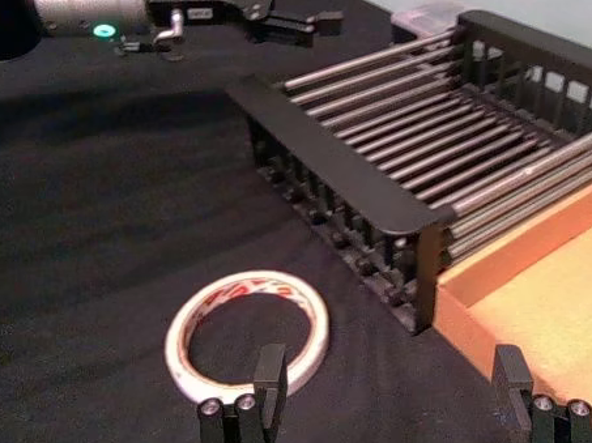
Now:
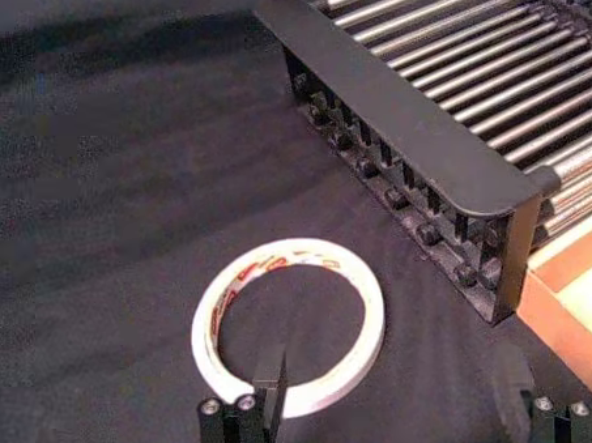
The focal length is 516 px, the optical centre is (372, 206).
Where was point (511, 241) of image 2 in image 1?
[420, 258]
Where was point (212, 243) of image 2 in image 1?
[183, 277]
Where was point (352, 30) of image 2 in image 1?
[305, 106]
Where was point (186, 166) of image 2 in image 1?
[160, 216]
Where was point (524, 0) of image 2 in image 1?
[446, 88]
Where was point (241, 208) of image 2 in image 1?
[208, 249]
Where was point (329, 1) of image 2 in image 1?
[287, 84]
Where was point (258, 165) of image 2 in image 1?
[223, 215]
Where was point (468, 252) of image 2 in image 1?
[394, 277]
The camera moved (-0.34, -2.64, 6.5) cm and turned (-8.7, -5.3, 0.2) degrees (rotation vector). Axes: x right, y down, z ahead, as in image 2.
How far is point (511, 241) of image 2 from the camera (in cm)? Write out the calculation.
Match in image 1: (420, 258)
Lens distortion: small
With the camera's turn undone = (420, 258) rotated by (8.7, 5.3, -0.2) degrees = (469, 179)
Disparity in y = 179 - 241 = -62 px
Pixels from centre = 179 - 206 = -27 px
Depth = (focal length × move down - pixels from centre × move ahead) / disparity = (516 × (-2.64) - (-27) × 6.5) / (-62) = (-1362.24 - (-175.5)) / (-62) = -1186.74 / (-62) = 19.1 cm
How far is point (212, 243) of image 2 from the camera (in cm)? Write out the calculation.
Match in image 1: (183, 277)
Lens distortion: small
With the camera's turn undone = (183, 277) rotated by (8.7, 5.3, -0.2) degrees = (237, 198)
Disparity in y = 198 - 243 = -45 px
Pixels from centre = 198 - 206 = -8 px
Depth = (focal length × move down - pixels from centre × move ahead) / disparity = (516 × (-2.64) - (-8) × 6.5) / (-45) = (-1362.24 - (-52)) / (-45) = -1310.24 / (-45) = 29.1 cm
